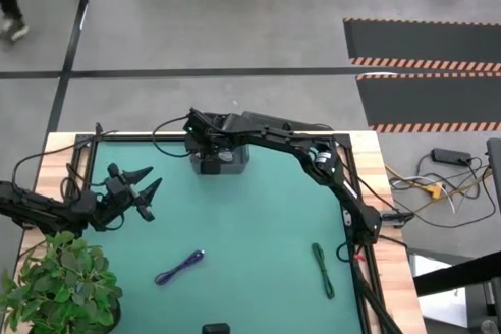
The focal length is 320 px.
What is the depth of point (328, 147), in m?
0.793
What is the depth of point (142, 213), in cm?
80.8
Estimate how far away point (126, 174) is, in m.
0.858
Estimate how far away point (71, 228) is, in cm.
84.1
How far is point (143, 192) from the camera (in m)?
0.838
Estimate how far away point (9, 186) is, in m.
0.735
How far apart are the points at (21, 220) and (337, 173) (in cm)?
81.2
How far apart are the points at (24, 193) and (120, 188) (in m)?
0.219
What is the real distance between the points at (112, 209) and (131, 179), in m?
0.096
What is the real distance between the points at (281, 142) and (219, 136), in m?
0.159
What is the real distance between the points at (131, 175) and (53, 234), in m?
0.285
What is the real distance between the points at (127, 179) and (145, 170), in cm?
5.2
